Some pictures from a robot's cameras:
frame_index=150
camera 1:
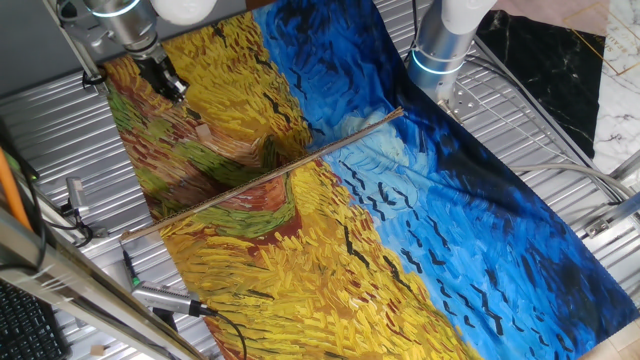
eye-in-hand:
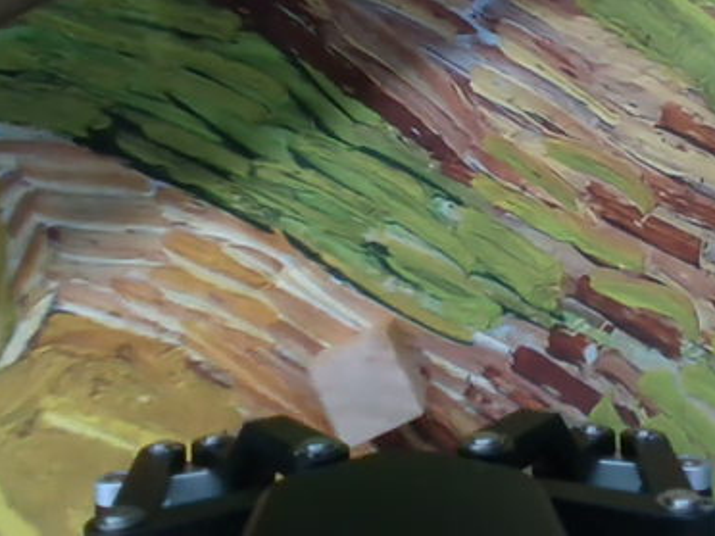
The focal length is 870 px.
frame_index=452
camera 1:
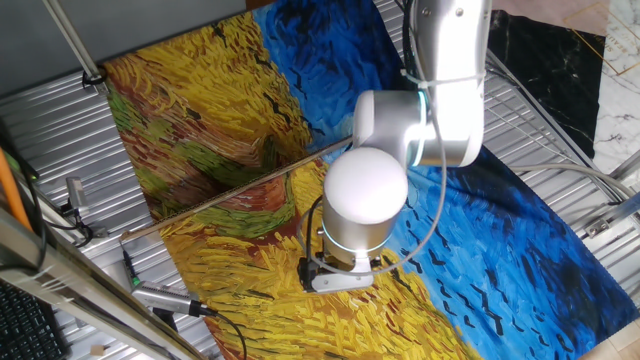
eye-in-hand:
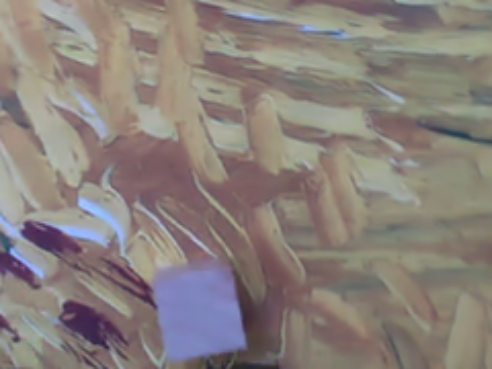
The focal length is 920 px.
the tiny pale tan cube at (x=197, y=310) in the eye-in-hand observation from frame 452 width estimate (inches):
1.3
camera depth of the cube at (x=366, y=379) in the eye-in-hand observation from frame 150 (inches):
11.6
